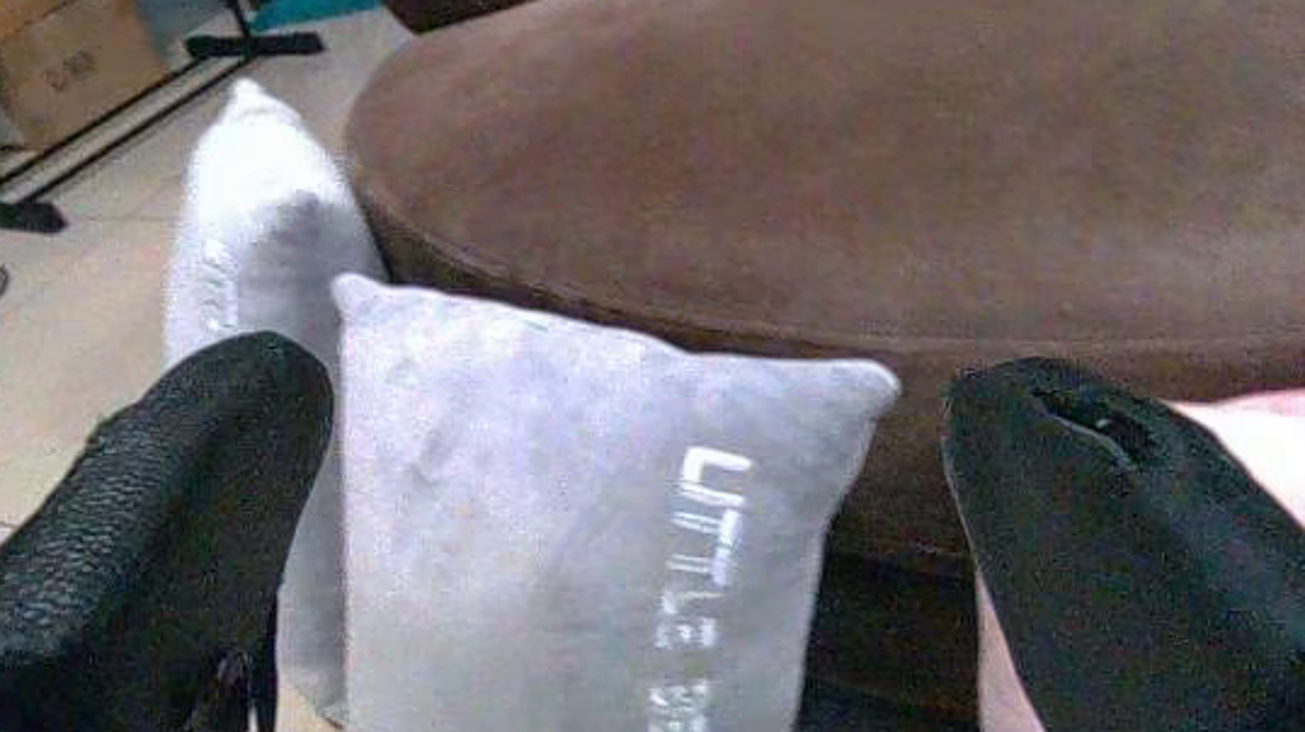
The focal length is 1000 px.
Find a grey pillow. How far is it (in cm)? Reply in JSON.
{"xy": [597, 585], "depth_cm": 39.3}
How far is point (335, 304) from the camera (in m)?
0.566
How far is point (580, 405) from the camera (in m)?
0.406
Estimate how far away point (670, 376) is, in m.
0.401
